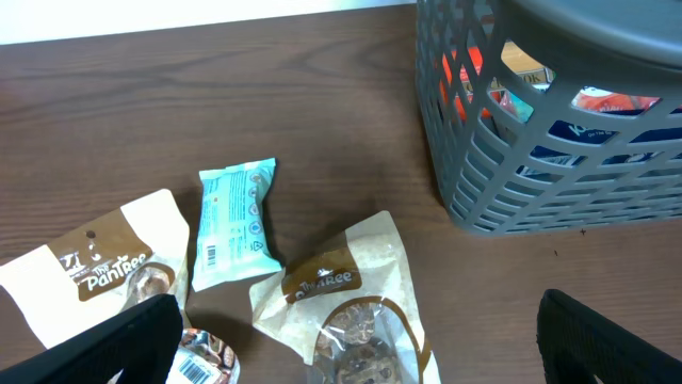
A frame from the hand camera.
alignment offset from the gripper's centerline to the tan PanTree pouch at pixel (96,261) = Left by 225 millimeters, down by 122 millimeters.
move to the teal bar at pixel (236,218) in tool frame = Left by 104 millimeters, down by 98 millimeters, forward by 220 millimeters.
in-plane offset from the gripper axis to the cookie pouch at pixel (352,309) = Right by 8 millimeters, down by 138 millimeters.
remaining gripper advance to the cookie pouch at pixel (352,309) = 141 millimeters.
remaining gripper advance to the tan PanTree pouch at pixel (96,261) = 182 millimeters.
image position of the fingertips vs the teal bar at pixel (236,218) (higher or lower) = Lower.
